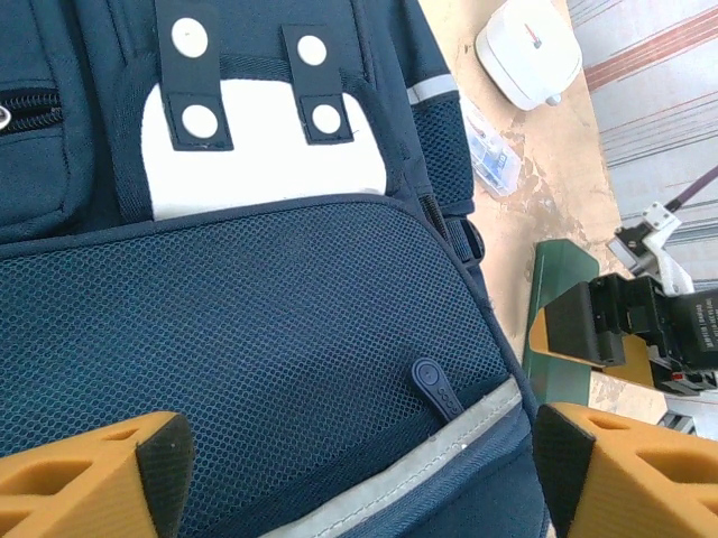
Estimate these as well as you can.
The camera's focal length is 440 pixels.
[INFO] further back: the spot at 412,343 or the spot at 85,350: the spot at 412,343
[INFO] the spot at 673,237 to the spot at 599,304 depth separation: 23.8 cm
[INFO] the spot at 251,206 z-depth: 17.2 cm
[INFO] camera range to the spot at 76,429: 12.3 cm
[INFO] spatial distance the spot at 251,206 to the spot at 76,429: 9.4 cm
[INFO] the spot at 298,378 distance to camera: 15.2 cm
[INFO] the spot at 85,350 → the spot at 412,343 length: 11.3 cm
